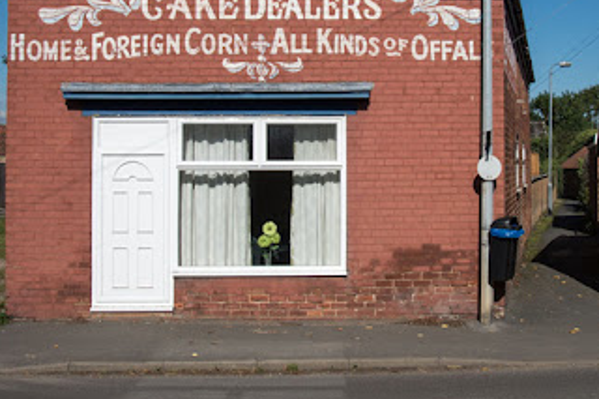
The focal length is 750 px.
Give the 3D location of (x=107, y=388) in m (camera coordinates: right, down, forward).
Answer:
(-1.97, 1.95, 8.26)

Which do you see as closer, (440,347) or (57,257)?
(440,347)

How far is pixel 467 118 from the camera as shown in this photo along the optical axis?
34.5ft

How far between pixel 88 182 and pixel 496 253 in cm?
583

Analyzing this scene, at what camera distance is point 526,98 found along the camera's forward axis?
21581mm

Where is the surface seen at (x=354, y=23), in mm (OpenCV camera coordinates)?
(791, -2528, 10598)

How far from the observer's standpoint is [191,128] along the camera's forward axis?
36.4ft

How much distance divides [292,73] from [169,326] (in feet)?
12.7

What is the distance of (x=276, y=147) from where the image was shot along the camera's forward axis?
432 inches

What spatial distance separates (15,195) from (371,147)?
16.6 feet

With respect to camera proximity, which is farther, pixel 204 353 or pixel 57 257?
pixel 57 257

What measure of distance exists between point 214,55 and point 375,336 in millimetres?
4505

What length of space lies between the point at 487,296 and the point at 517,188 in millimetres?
6784

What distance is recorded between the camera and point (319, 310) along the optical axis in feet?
35.4

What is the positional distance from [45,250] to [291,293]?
351 centimetres

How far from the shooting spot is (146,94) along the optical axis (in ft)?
35.1

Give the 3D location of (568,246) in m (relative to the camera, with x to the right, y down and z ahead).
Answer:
(7.70, 1.35, 21.10)

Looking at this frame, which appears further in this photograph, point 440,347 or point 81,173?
point 81,173

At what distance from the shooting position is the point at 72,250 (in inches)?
436

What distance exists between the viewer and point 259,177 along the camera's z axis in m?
11.1

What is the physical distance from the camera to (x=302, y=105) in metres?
10.7
